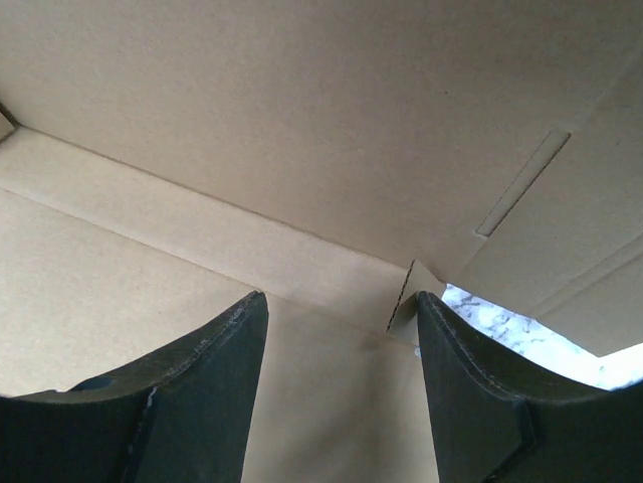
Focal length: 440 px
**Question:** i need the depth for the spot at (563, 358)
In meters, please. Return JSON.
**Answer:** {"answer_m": 0.176}

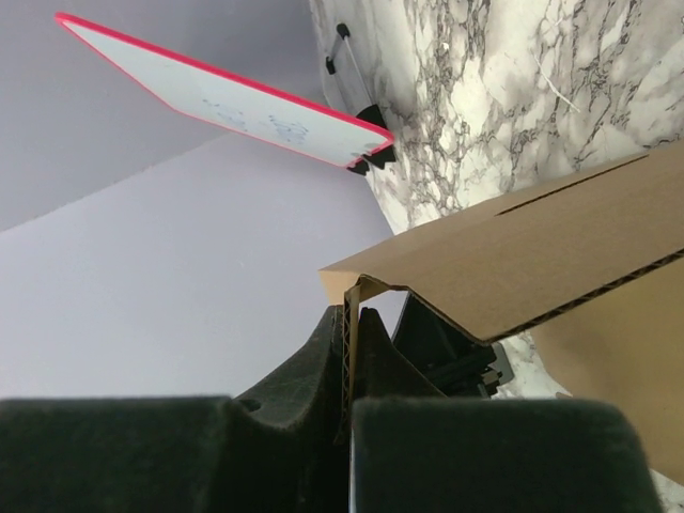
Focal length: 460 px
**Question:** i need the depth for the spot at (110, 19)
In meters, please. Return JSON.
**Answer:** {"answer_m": 0.577}

